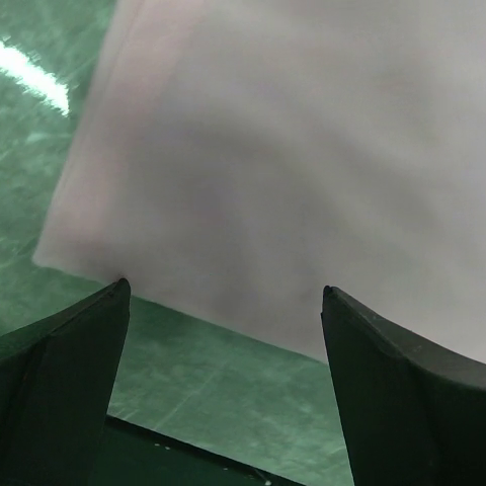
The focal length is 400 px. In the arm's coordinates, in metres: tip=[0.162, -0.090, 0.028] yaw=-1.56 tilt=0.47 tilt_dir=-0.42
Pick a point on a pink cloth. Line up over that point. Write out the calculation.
Pink cloth: at (272, 151)
Going straight down, the gripper lands at: (216, 265)
Offset right in the image ≈ 0.023 m
Offset up in the image ≈ 0.048 m
Image right, in the arm's axes = (cos(yaw), sin(yaw)) = (cos(-1.56), sin(-1.56)) = (0.011, -1.000)
Image up, in the arm's axes = (-sin(yaw), cos(yaw)) = (1.000, 0.011)
Move = offset right * image right + offset up * image up = 0.023 * (0.011, -1.000) + 0.048 * (1.000, 0.011) = (0.048, -0.022) m
Goal = tip + move = (0.162, -0.090) + (0.048, -0.022) = (0.210, -0.112) m
Length of the move = sqrt(0.048^2 + (-0.022)^2) = 0.053 m
Lined up already (within 0.02 m)? 0.053 >= 0.02, so no
